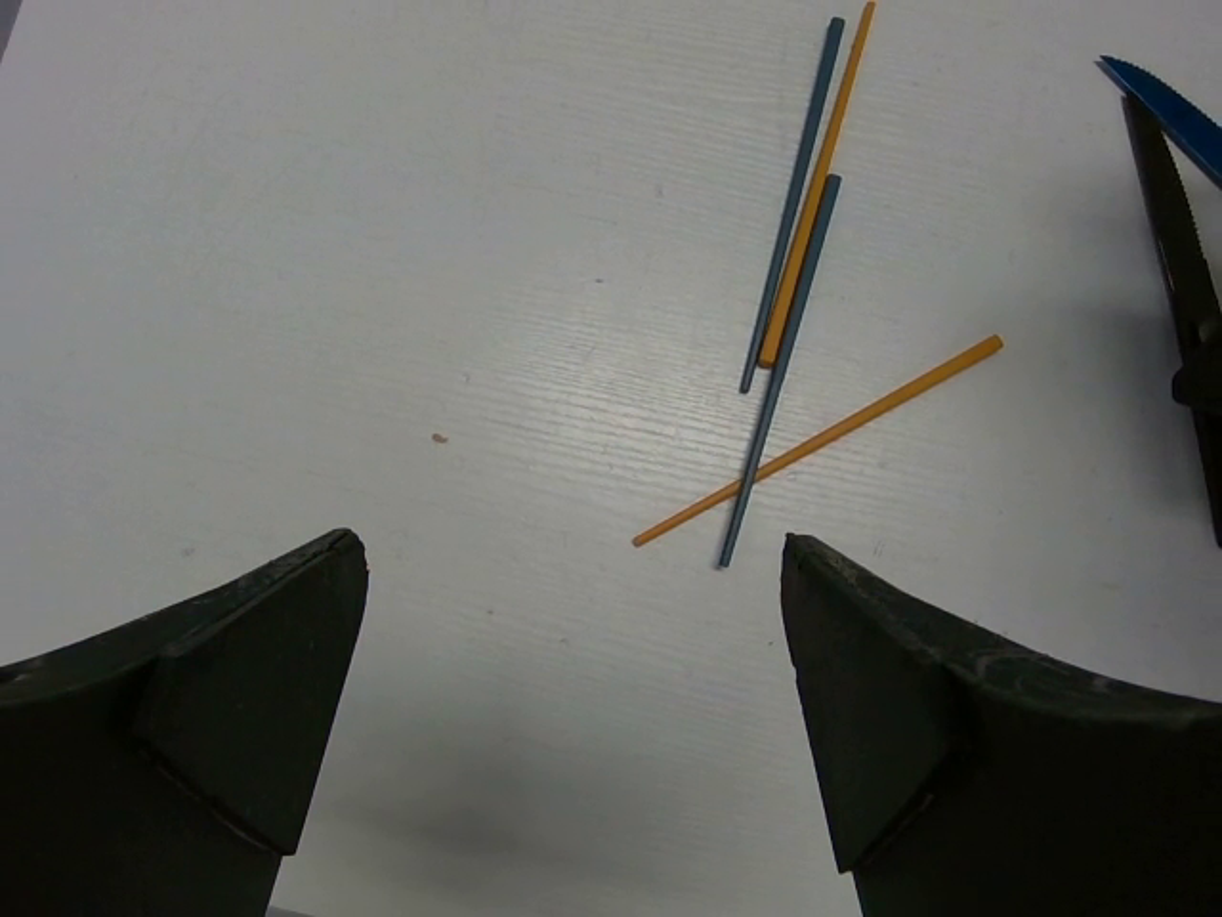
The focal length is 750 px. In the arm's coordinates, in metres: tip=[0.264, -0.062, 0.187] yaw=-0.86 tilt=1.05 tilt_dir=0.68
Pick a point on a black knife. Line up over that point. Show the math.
Black knife: at (1184, 251)
Going straight down, the gripper lands at: (569, 571)
Gap right in the image ≈ 0.281 m
Gap up in the image ≈ 0.144 m
Image right, in the arm's axes = (cos(yaw), sin(yaw)) = (cos(-0.86), sin(-0.86)) = (0.652, -0.758)
Image up, in the arm's axes = (-sin(yaw), cos(yaw)) = (0.758, 0.652)
Move = gap right * image right + gap up * image up = 0.281 * (0.652, -0.758) + 0.144 * (0.758, 0.652) = (0.292, -0.119) m
New position = tip + move = (0.264, -0.062) + (0.292, -0.119) = (0.556, -0.181) m
Length of the move = sqrt(0.292^2 + (-0.119)^2) = 0.315 m
Lined up to begin with (within 0.02 m)? 0.315 >= 0.02, so no
